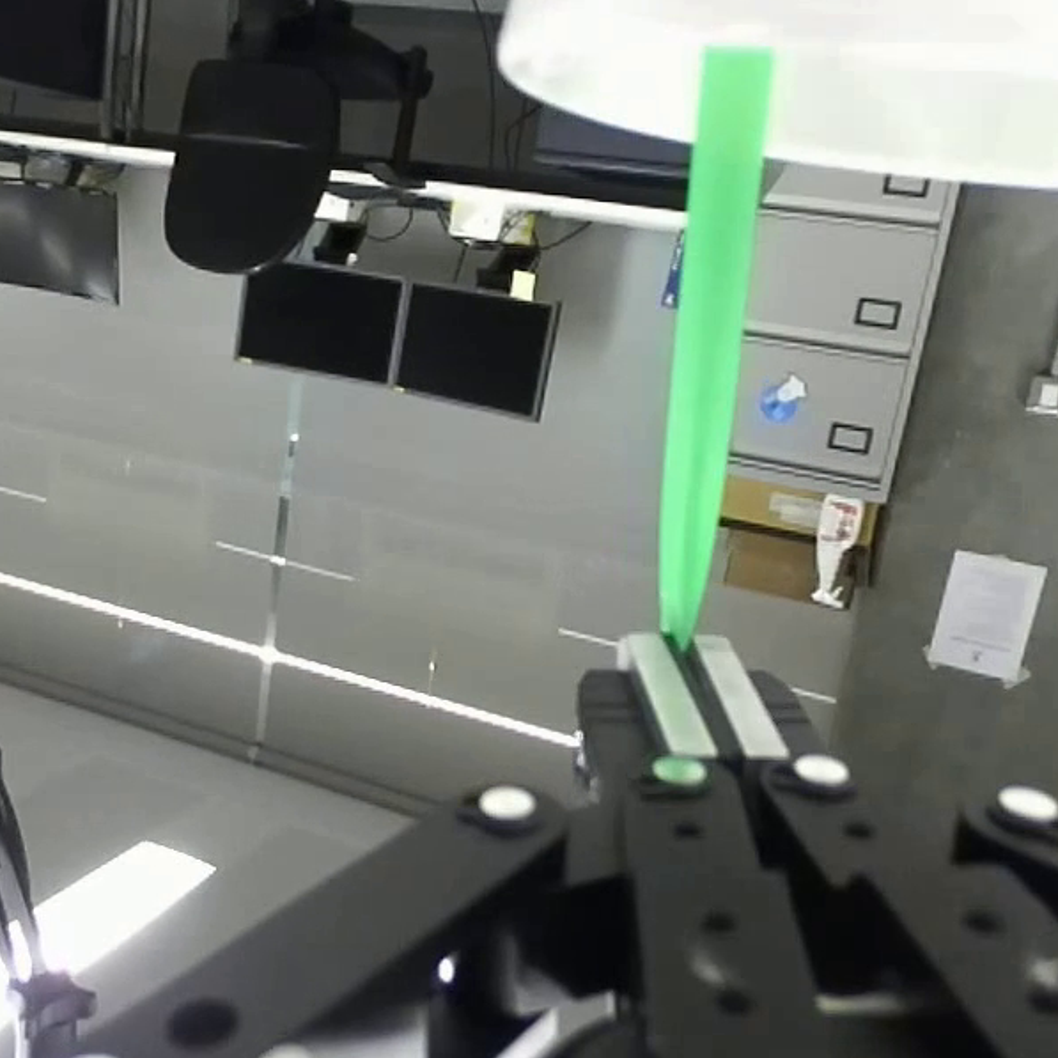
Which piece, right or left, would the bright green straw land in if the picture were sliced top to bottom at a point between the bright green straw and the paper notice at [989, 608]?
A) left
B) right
A)
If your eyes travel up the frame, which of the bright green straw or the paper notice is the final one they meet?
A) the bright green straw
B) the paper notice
A)
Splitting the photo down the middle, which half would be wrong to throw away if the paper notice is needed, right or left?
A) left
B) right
B)
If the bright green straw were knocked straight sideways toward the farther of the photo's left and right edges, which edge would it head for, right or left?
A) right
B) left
B)
